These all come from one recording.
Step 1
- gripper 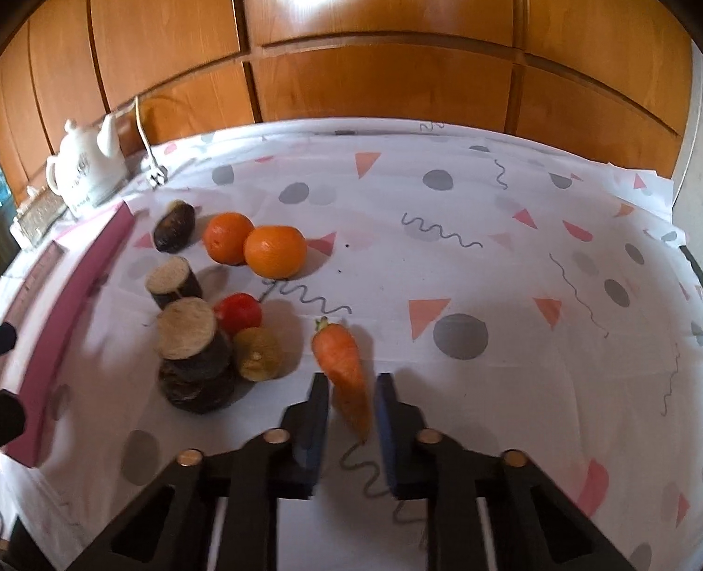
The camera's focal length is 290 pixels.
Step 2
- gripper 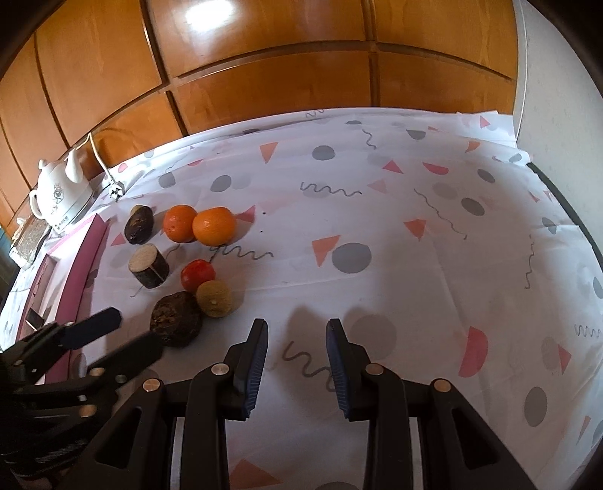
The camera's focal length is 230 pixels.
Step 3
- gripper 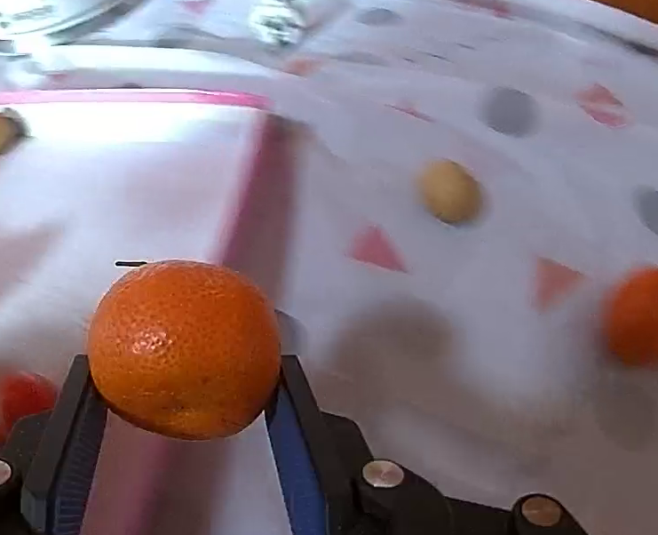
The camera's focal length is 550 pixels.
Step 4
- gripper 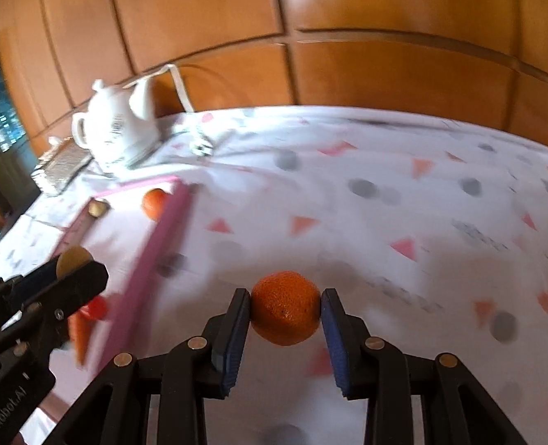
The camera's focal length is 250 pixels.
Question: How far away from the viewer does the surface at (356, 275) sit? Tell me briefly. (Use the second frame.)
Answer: 0.168 m or so.

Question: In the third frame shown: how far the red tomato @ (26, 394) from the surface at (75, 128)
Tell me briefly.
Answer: Approximately 0.170 m.

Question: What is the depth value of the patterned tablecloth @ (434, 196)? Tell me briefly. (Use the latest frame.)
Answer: 0.241 m.

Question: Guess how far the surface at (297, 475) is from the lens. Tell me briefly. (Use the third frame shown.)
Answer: Looks like 0.092 m.

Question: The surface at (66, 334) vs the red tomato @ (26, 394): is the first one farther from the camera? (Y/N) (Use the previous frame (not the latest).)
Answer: Y

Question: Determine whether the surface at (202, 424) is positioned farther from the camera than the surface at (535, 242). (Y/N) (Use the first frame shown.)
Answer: N

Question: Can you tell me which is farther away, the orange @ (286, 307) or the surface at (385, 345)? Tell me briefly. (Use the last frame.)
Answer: Probably the orange @ (286, 307).

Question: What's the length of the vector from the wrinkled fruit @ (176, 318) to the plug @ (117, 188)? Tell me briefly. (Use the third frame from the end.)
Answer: They're about 0.377 m apart.

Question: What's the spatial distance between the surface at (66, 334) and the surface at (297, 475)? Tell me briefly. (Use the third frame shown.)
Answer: It's about 0.148 m.

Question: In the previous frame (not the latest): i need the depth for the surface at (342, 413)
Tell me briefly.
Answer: Depth: 0.191 m.

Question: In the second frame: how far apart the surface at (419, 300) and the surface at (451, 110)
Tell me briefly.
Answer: It comes to 0.464 m.

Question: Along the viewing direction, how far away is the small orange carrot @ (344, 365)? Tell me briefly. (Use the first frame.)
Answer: The small orange carrot @ (344, 365) sits about 0.129 m away.

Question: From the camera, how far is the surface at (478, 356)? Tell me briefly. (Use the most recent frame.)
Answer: Somewhere near 0.120 m.

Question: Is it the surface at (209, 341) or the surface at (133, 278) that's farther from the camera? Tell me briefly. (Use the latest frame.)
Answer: The surface at (133, 278) is the more distant one.

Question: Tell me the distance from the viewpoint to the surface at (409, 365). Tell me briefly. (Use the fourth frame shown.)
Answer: Close to 0.066 m.

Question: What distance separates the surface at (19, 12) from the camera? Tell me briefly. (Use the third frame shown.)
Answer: Its depth is about 0.332 m.

